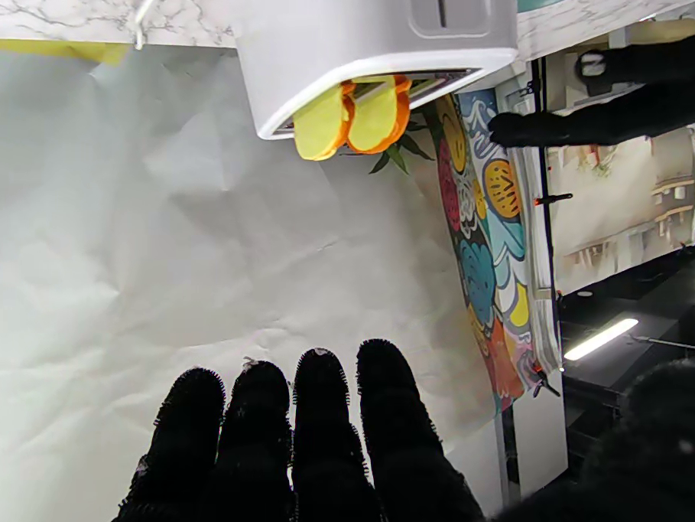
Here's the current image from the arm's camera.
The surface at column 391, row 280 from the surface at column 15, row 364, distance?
approx. 77.3 centimetres
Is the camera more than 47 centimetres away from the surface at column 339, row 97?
no
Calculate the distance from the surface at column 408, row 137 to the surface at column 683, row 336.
approx. 466.7 centimetres
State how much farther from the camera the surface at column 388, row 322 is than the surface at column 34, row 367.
approx. 36.4 centimetres
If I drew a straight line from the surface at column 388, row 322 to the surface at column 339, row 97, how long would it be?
approx. 80.6 centimetres
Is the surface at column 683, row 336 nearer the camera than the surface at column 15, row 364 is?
no
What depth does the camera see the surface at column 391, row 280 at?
approx. 105.2 centimetres
